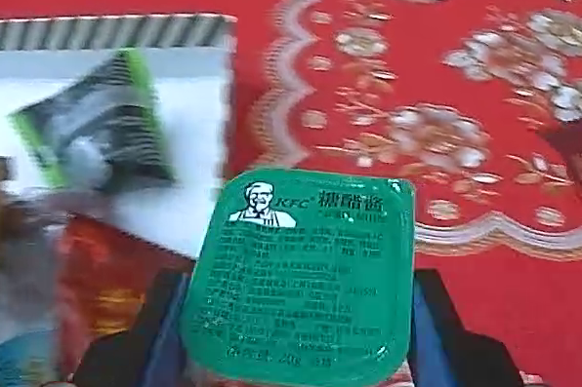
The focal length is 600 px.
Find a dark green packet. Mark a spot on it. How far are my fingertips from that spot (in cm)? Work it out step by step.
Where the fingertips would meet: at (291, 291), depth ≈ 13.1 cm
Dark green packet: at (97, 136), depth ≈ 22.3 cm
Ahead = object depth - fingertip depth = 22.3 - 13.1 = 9.2 cm
Right of the fingertips ≈ -7.5 cm
Down from the fingertips ≈ -3.4 cm
Distance = √(ahead² + right² + down²) = √(9.2² + (-7.5)² + (-3.4)²) = 12.3 cm
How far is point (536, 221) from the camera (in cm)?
24.2
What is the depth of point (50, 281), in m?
0.168
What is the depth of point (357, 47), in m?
0.327
